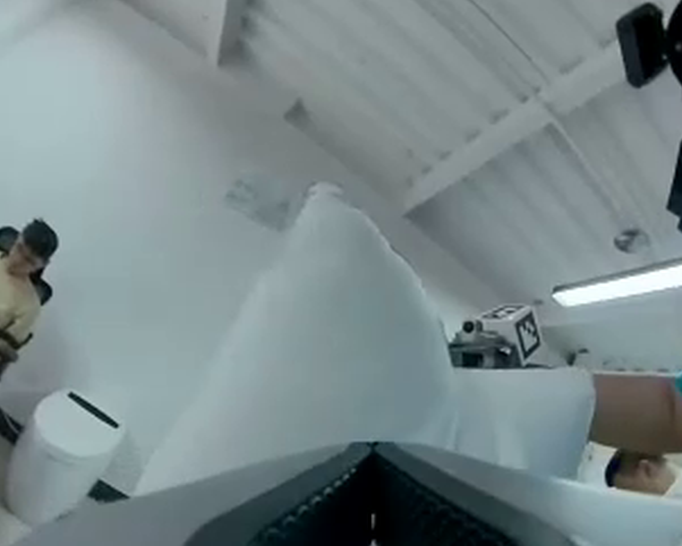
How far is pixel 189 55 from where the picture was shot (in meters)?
2.287

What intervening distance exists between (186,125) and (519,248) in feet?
8.617

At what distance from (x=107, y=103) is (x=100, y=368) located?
169.4 centimetres

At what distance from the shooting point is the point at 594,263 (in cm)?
217.9

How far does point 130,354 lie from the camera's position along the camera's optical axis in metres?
1.781

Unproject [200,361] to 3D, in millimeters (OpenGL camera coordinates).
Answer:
(-825, -509, -1925)

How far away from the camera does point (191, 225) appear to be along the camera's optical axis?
2069mm

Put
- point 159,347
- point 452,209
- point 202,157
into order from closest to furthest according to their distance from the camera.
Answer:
1. point 159,347
2. point 202,157
3. point 452,209

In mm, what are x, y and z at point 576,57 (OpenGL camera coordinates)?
(1089, 1045, -1254)

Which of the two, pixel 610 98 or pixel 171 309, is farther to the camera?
pixel 171 309

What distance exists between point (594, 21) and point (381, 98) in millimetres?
1332

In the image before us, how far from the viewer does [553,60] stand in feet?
4.381

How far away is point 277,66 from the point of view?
231.4cm

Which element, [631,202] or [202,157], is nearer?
[631,202]

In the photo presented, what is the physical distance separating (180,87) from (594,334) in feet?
13.633

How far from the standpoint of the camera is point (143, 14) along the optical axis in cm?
220.7

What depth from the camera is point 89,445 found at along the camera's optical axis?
4.032 feet

